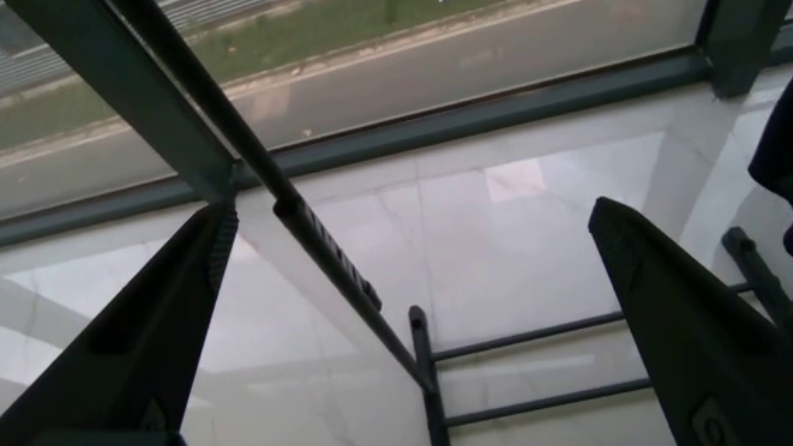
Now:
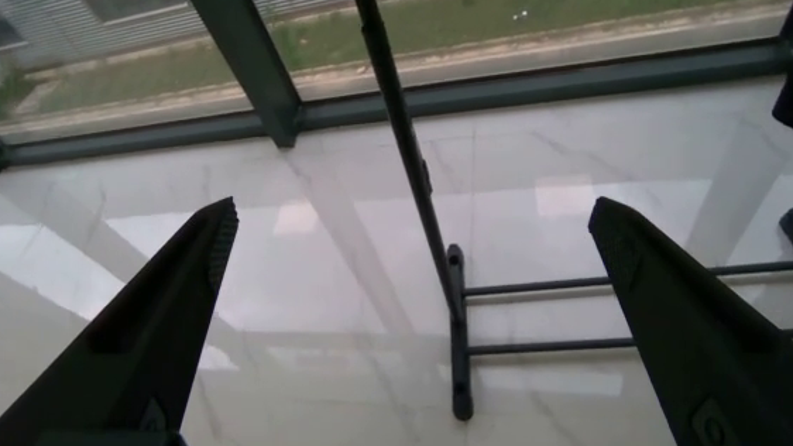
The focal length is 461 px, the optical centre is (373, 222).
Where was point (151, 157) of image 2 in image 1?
[86, 236]
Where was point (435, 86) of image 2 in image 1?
[372, 128]
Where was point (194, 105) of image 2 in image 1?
[122, 177]
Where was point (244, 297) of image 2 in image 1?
[210, 389]
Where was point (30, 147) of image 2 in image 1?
out of view
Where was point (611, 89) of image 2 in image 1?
[546, 112]
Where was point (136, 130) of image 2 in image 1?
[64, 209]
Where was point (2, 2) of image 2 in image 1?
out of view
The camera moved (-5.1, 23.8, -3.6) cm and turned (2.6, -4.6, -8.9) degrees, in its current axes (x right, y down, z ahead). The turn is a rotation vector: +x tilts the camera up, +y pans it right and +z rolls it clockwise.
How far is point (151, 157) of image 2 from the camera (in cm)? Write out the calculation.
Same point in image 1: (86, 236)
Lens distortion: small
Corrected for the turn = (86, 236) rotated by (-2.6, 4.6, 8.9) degrees = (134, 216)
Parallax in y = 216 − 157 = 59 px
Pixels from centre = 216 − 222 = -6 px
Depth = (focal length × move down − pixels from centre × move ahead) / parallax = (461 × 23.8 − (-6) × (-3.6)) / 59 = (10971.8 − 21.6) / 59 = 10950.2 / 59 = 185.6 cm
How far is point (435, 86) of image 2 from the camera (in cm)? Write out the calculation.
Same point in image 1: (372, 128)
Lens distortion: small
Corrected for the turn = (372, 128) rotated by (-2.6, 4.6, 8.9) degrees = (422, 153)
Parallax in y = 153 − 86 = 67 px
Pixels from centre = 153 − 222 = -69 px
Depth = (focal length × move down − pixels from centre × move ahead) / parallax = (461 × 23.8 − (-69) × (-3.6)) / 67 = (10971.8 − 248.4) / 67 = 10723.4 / 67 = 160.1 cm
